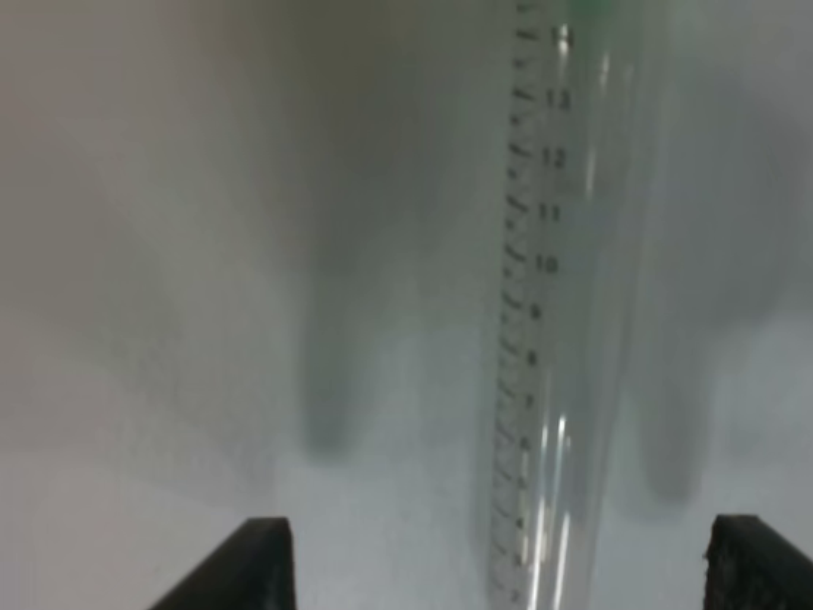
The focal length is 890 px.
| Vertical direction from the gripper axis to the test tube at pixel column 563, row 367 in wrist view | Up. |
| gripper advance to level with the test tube at pixel column 563, row 367 | 22 millimeters. |
| fingertip-to-test tube at pixel column 563, row 367 lateral offset | Right by 12 millimeters. |
